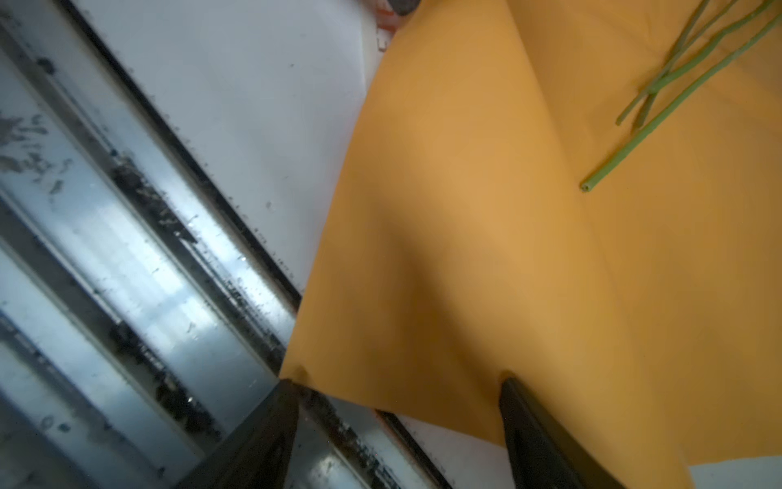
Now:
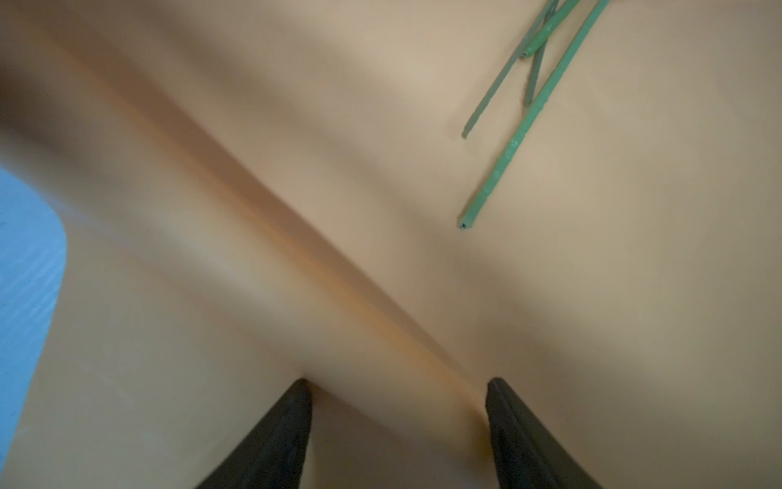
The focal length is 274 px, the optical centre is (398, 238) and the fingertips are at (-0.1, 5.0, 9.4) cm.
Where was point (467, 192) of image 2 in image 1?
[588, 169]
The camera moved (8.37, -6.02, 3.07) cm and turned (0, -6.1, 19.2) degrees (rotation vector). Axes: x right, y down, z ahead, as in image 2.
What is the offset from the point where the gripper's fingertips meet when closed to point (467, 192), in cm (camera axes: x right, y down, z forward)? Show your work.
In image 1: (588, 169)
Lens distortion: small
With the camera's turn undone = (588, 169) rotated by (0, 6.1, -19.2) degrees = (597, 95)
Parallax in x = 597 - 467 = 130 px
Pixels from centre = 597 - 398 = 199 px
Depth = (focal length * move right - pixels from centre * move ahead) / parallax = (274 * 8.37 - 199 * 3.07) / 130 = (2293.38 - 610.93) / 130 = 1682.45 / 130 = 12.9 cm
Right of the camera ~ 3.2 cm
Down from the camera ~ -2.0 cm
From the fingertips = (right, down, depth) - fingertips = (3.2, -2.0, 12.9) - (-0.1, 5.0, 9.4) = (3.3, -7.0, 3.5) cm
Is that point where the fingertips would close? no
